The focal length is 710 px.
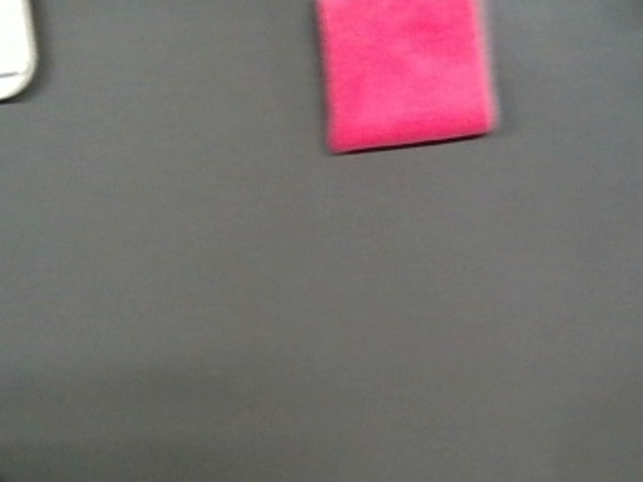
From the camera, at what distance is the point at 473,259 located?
1.807 feet

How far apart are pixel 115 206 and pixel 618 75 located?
1.302 ft

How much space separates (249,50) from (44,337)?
28.3 centimetres

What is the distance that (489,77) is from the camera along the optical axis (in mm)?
532

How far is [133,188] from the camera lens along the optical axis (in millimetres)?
558

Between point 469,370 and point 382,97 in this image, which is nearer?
point 382,97

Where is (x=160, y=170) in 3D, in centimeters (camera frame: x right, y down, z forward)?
(-12.4, -5.4, 55.5)

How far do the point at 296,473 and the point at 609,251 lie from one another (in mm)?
312

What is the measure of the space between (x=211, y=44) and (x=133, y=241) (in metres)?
0.162

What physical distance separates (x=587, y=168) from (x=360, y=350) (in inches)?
8.92

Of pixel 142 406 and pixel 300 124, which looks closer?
pixel 300 124

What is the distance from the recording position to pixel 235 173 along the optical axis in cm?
55.2

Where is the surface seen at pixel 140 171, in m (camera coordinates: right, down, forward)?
(-0.139, -0.053, 0.556)

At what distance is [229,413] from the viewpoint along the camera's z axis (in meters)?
0.577

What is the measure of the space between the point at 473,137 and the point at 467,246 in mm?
83

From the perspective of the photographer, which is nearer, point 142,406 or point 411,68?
point 411,68

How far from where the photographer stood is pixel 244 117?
1.794 feet

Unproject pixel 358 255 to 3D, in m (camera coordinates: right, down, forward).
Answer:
(0.030, 0.012, 0.555)

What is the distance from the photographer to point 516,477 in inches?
22.48

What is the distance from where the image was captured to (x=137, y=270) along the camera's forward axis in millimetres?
566

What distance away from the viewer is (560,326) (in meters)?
0.554
